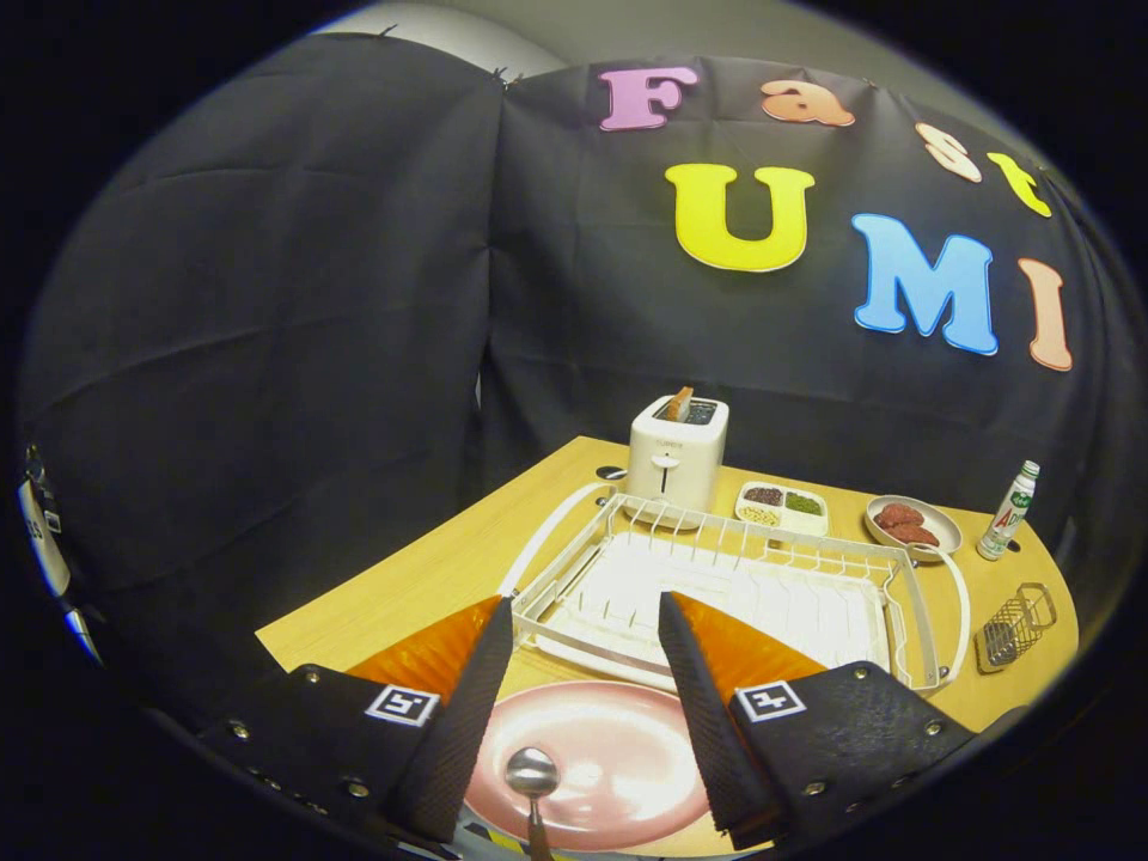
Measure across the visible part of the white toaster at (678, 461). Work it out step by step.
Real size ≈ 12.5 cm
Edges: (629, 454), (719, 467)
Apparent size = sqrt((719 - 629)^2 + (467 - 454)^2) = 91 px
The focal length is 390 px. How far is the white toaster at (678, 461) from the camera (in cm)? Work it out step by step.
Depth = focal length * real size / apparent size = 390 * 12.5 / 91 = 53.6 cm
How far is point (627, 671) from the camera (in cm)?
28.7
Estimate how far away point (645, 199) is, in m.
0.731
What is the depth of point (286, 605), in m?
0.599
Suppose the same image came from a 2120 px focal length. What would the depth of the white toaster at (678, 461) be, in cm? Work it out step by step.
Depth = focal length * real size / apparent size = 2120 * 12.5 / 91 = 291.2 cm
